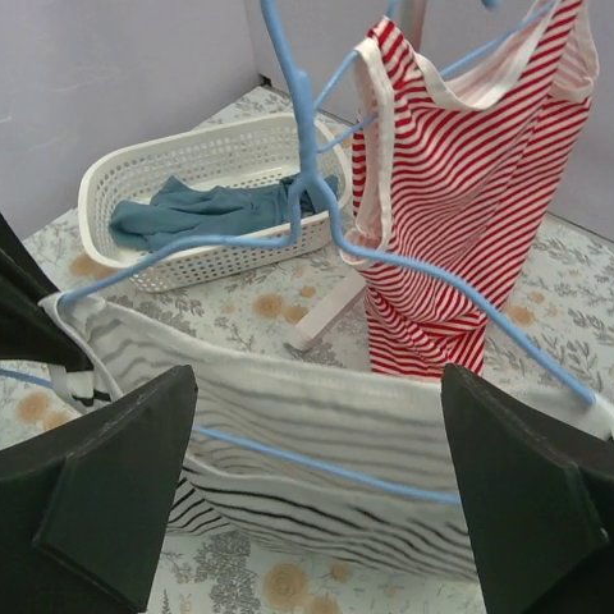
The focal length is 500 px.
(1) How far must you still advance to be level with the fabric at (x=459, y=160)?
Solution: 277 mm
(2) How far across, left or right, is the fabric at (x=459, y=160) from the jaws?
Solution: right: 112 mm
